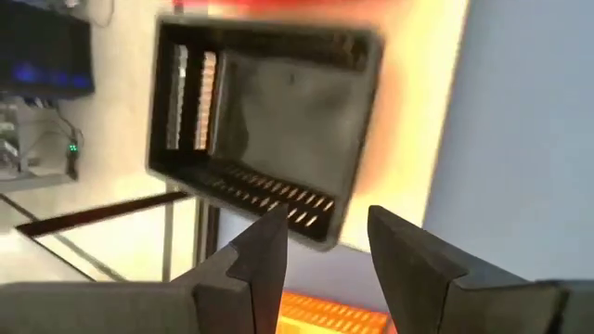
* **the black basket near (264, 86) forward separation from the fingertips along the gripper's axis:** 136 millimeters
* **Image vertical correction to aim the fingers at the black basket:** up
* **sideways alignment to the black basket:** left by 36 millimeters
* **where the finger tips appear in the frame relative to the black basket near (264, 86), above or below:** below
